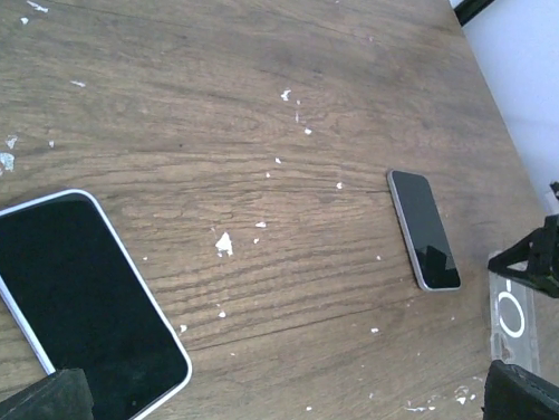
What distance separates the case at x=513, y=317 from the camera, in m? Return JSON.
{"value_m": 0.546}
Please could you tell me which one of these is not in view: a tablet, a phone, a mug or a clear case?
Mug
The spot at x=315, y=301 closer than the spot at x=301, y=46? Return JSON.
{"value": true}
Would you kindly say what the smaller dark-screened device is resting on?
It is resting on a wood-grain surface.
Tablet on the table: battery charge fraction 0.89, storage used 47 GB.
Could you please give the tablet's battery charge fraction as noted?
0.89
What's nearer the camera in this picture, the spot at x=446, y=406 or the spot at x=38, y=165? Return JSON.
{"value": "spot at x=38, y=165"}
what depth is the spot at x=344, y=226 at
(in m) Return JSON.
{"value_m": 0.441}
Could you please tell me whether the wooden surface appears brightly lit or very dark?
The wooden surface appears brightly lit.
